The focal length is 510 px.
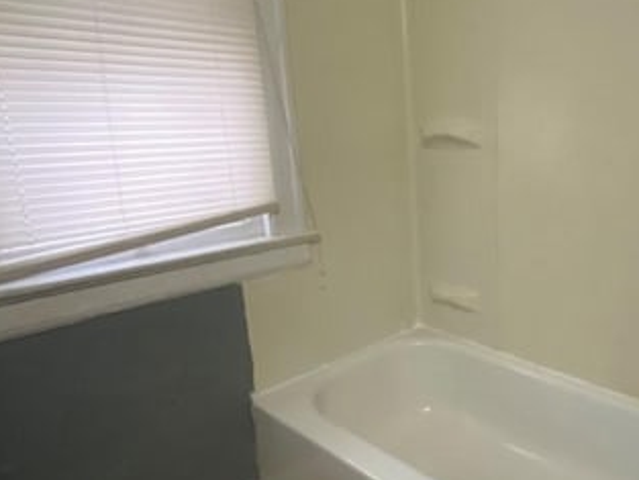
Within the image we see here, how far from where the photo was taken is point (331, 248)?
1800 mm

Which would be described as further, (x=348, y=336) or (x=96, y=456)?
(x=348, y=336)

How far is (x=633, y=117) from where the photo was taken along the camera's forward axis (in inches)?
49.3

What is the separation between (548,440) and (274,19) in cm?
159

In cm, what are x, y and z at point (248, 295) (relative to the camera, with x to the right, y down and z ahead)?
(-19, 17, 166)

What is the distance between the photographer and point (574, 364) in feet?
5.07

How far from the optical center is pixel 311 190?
1726 millimetres

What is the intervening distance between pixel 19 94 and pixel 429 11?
3.94 feet

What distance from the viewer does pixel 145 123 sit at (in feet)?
4.75

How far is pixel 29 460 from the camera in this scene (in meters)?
1.42

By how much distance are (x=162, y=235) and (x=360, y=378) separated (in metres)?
0.83

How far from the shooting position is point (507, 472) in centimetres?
161

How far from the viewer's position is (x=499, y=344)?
5.86 feet

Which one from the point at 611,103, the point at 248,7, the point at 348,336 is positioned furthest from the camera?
the point at 348,336

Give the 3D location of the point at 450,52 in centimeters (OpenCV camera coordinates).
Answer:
(46, -64, 171)

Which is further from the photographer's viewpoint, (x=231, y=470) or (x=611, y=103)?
(x=231, y=470)

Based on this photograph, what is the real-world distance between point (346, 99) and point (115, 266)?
851 millimetres

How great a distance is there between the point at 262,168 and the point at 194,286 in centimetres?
39

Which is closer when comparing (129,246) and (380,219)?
(129,246)

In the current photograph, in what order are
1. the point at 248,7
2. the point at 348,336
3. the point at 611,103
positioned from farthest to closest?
the point at 348,336, the point at 248,7, the point at 611,103

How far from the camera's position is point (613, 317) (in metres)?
1.41

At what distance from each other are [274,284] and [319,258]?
0.57 ft

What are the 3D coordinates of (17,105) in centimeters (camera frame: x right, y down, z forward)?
(-61, -29, 130)
